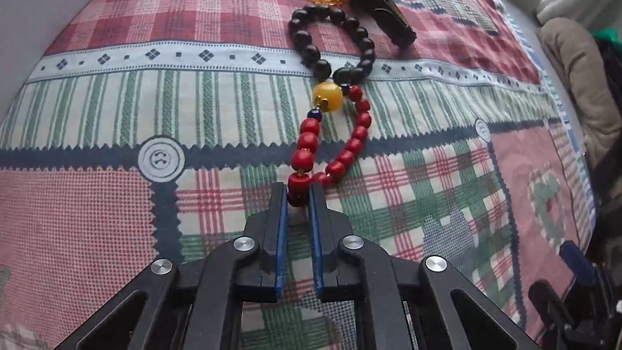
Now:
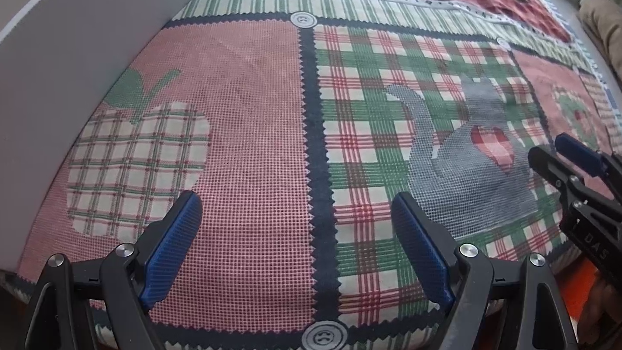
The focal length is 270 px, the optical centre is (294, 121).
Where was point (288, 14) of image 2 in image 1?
[135, 149]
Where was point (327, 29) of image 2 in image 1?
[202, 178]
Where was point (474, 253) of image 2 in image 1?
on the gripper
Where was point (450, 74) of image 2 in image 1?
[409, 230]
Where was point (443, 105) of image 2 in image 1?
hidden
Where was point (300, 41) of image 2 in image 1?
[153, 218]
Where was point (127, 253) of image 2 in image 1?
on the gripper
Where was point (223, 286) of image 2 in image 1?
out of view
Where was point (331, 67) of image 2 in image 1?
hidden
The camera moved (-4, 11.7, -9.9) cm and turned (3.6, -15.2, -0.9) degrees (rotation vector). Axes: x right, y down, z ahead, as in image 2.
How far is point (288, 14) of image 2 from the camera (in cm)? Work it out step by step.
Same point in image 1: (135, 149)
Lens distortion: too large to triangulate
Depth by eye ≈ 23.0 cm
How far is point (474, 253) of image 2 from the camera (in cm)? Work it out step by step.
Same point in image 1: it moves with the camera, so can't triangulate
Depth by eye ≈ 6.5 cm
